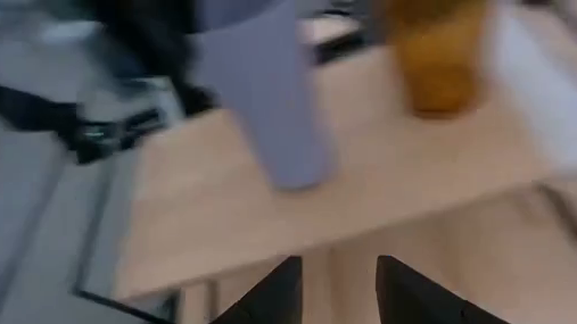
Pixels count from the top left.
(1) What's the approach distance from the fingertips to the amber tumbler? Give it in mm. Digits only.
Solution: 154
(2) which way to nudge the arm for the amber tumbler, left or right
Solution: right
(3) What's the end-effector-frame vertical offset between the gripper's line and the amber tumbler? Give it in mm. Digits only. Positive means up.
Solution: +80
